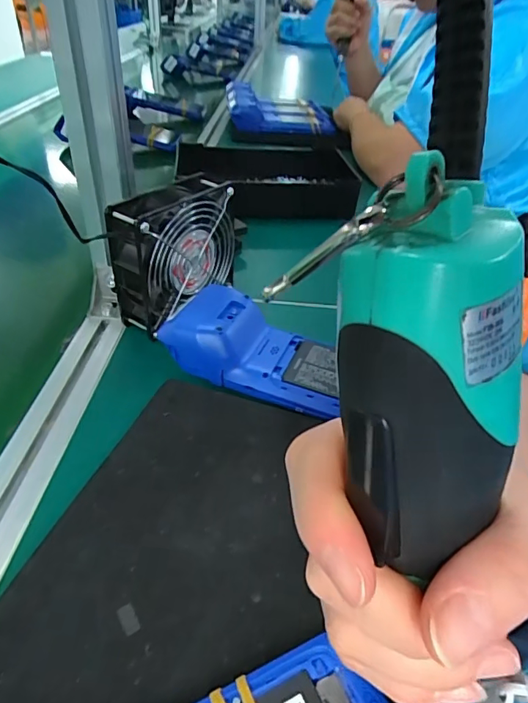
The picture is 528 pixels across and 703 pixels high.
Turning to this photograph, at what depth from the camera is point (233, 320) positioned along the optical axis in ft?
1.285

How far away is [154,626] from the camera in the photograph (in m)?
0.243

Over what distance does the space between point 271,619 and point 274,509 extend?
0.214 feet

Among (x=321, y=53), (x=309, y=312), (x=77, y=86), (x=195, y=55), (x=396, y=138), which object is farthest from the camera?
(x=321, y=53)

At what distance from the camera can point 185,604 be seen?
0.252 m

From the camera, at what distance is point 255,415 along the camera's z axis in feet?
1.177

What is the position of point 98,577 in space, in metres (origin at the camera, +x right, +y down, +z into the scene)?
(-0.091, 0.124, 0.260)

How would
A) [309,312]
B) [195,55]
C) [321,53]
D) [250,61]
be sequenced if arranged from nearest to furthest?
[309,312] → [195,55] → [250,61] → [321,53]

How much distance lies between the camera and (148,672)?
227 millimetres

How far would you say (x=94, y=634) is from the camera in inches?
9.38

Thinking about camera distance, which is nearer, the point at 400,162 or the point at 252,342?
the point at 252,342

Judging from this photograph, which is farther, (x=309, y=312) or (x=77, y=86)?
(x=309, y=312)

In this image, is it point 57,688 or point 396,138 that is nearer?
point 57,688

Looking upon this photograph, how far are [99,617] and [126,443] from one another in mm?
116

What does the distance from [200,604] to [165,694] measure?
42 mm

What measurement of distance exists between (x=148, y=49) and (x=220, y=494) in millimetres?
1702

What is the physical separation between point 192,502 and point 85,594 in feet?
0.253

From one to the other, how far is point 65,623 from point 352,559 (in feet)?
0.666

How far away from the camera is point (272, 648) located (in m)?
0.239

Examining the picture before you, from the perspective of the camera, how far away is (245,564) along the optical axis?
270 mm

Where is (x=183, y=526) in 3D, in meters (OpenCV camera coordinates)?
(-0.049, 0.106, 0.286)

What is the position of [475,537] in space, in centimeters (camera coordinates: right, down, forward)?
(5.2, 4.6, 11.7)

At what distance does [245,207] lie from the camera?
0.636m
